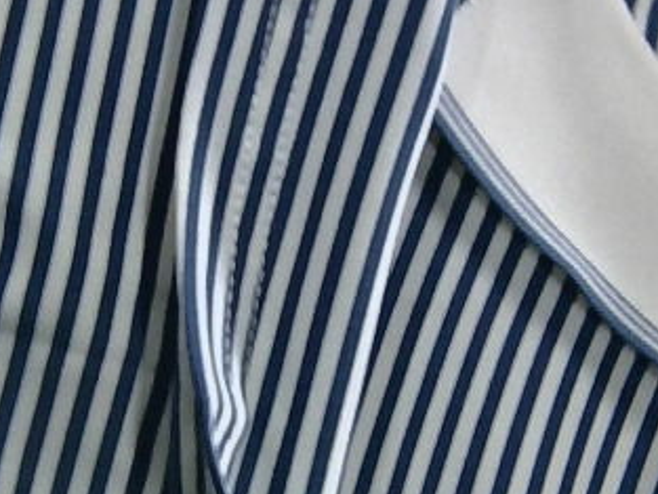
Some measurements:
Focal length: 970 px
the point at (215, 480)/the point at (604, 209) closer to camera: the point at (215, 480)
camera-to-point at (293, 488) distance: 17.1 cm
measured distance the point at (303, 316) to the point at (215, 480): 3.4 cm
viewer distance to the point at (150, 366): 17.0 cm
range to the point at (249, 284): 17.6 cm
3D distance between the point at (293, 488) and the point at (604, 209): 7.9 cm
range to the point at (303, 316): 17.6 cm
